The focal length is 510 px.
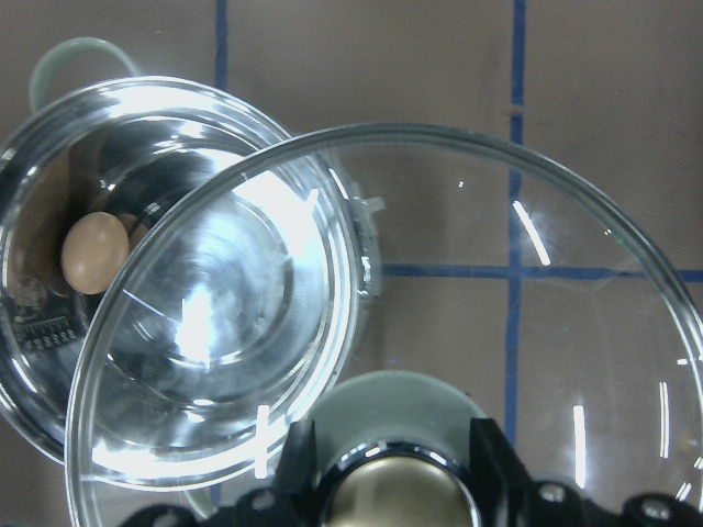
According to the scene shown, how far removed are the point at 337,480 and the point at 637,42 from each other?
0.42m

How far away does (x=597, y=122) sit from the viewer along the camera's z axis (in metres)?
0.41

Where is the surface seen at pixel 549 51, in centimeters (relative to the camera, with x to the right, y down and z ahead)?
(15.3, -16.7, 40.5)

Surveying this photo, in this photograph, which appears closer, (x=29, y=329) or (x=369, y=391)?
(x=369, y=391)

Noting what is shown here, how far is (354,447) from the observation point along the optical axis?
0.14m

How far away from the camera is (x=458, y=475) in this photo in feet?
0.42

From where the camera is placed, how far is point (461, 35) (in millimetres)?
408

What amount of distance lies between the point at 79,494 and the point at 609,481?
0.39 metres

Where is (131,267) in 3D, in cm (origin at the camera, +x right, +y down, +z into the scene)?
(-8.5, 0.3, 19.0)

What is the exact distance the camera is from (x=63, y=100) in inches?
11.65

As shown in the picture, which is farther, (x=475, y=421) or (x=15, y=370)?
(x=15, y=370)

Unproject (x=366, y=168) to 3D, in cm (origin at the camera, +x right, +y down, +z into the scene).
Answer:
(0.7, -7.5, 41.6)

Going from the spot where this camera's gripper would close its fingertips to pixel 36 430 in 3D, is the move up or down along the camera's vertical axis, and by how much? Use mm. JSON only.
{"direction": "down", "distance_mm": 43}

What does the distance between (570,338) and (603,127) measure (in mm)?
171

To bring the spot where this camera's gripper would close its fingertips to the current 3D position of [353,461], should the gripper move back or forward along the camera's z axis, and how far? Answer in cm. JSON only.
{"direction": "back", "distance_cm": 3.0}

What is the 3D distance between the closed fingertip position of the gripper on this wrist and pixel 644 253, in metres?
0.12

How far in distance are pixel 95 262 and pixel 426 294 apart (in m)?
0.25

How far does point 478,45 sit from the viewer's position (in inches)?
16.04

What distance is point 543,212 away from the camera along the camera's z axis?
40.9 cm

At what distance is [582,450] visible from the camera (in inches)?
16.26

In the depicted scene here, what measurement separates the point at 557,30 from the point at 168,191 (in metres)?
0.33

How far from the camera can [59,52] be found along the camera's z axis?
33.2cm

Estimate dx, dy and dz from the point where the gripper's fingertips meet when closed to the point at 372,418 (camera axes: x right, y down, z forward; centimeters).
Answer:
(-0.7, -1.5, -1.5)

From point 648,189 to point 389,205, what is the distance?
8.15 inches

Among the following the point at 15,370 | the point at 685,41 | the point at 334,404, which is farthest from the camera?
the point at 685,41

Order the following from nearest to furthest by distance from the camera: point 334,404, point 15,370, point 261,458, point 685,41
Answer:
point 334,404 < point 261,458 < point 15,370 < point 685,41

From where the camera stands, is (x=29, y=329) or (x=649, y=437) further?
(x=649, y=437)
